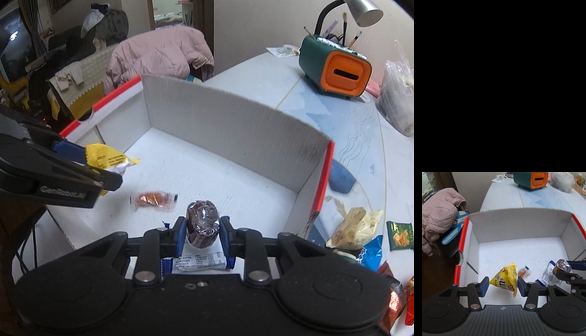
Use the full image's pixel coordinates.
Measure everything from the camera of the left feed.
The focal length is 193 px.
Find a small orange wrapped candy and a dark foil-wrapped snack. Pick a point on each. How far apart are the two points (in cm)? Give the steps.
Small orange wrapped candy: pixel (154, 199), depth ≈ 24.2 cm
Dark foil-wrapped snack: pixel (203, 224), depth ≈ 13.7 cm
Gap across the image ≈ 6.3 cm
Depth gap = 24.2 - 13.7 = 10.5 cm
Distance = √(gap across the image² + depth gap²) = √(6.3² + 10.5²) = 12.2 cm
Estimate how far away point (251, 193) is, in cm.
25.4
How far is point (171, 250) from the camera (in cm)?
9.4
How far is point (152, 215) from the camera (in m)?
0.237
